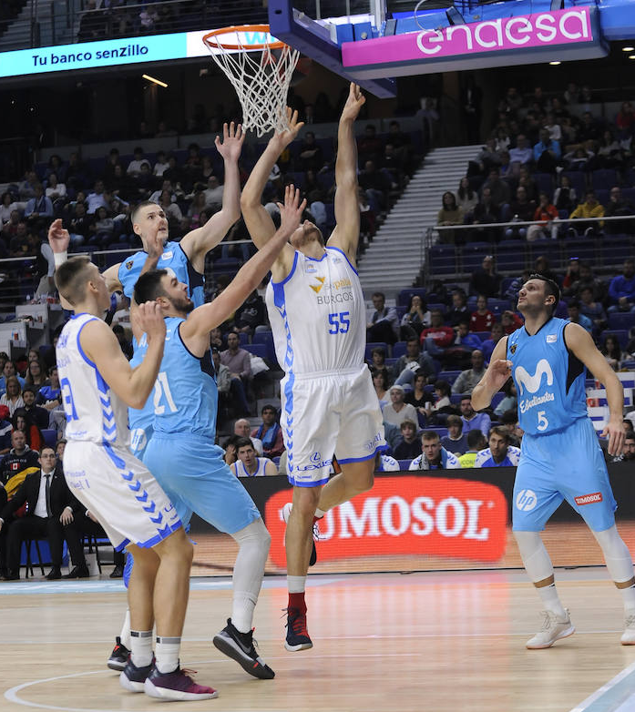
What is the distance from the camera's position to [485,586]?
33.9 feet

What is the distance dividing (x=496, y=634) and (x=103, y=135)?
22.1 meters

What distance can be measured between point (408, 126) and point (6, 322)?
926 centimetres

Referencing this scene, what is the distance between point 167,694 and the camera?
5422 millimetres

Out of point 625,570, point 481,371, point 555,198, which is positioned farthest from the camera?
point 555,198

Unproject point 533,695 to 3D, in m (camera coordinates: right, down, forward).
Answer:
(0.90, 1.42, 5.16)

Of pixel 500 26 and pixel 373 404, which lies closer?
pixel 373 404

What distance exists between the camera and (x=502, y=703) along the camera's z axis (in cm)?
502

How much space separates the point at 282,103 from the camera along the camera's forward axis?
11618 millimetres

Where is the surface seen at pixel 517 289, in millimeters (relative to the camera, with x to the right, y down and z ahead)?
(2685, -897, 16443)

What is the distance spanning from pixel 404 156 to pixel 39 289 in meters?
7.11

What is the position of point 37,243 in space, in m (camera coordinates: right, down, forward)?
(-4.99, -2.01, 21.83)

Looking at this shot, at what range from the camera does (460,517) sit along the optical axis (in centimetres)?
1198

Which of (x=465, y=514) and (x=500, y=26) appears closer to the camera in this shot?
(x=500, y=26)

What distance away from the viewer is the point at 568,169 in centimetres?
2012

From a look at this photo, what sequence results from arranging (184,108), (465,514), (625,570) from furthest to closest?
(184,108), (465,514), (625,570)

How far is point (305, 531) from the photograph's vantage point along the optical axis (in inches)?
268

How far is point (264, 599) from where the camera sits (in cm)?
1016

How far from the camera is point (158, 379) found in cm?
601

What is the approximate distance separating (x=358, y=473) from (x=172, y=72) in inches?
839

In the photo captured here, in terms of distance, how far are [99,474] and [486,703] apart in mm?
1885

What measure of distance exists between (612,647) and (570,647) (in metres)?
0.22

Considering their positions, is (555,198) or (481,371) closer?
(481,371)
